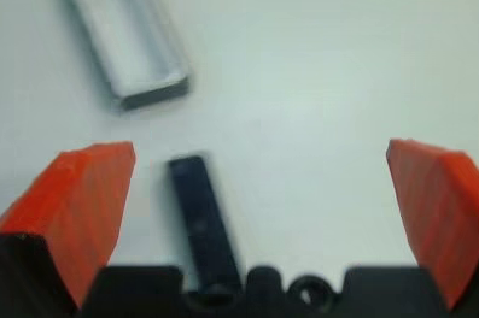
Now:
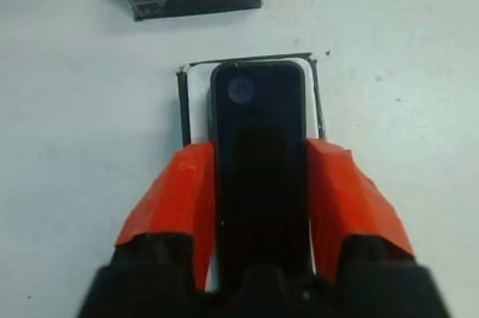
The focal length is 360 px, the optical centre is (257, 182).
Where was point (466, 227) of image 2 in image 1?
[252, 31]
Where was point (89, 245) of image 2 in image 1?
[30, 71]
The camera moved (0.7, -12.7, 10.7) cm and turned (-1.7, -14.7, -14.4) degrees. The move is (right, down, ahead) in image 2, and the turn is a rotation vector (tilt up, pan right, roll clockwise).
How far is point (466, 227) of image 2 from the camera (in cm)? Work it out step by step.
In image 1: (252, 31)
Lens distortion: small
Without the rotation = (252, 31) rotated by (1.7, 14.7, 14.4) degrees = (388, 27)
Disparity in y = 27 − 227 = -200 px
Pixels from centre = 27 − 182 = -155 px
Depth = (focal length × move down − pixels from centre × move ahead) / disparity = (360 × (-12.7) − (-155) × 10.7) / (-200) = (-4572 − (-1658.5)) / (-200) = -2913.5 / (-200) = 14.6 cm
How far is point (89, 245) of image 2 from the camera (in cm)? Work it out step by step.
In image 1: (30, 71)
Lens distortion: small
Without the rotation = (30, 71) rotated by (1.7, 14.7, 14.4) degrees = (172, 34)
Disparity in y = 34 − 245 = -211 px
Pixels from centre = 34 − 182 = -148 px
Depth = (focal length × move down − pixels from centre × move ahead) / disparity = (360 × (-12.7) − (-148) × 10.7) / (-211) = (-4572 − (-1583.6)) / (-211) = -2988.4 / (-211) = 14.2 cm
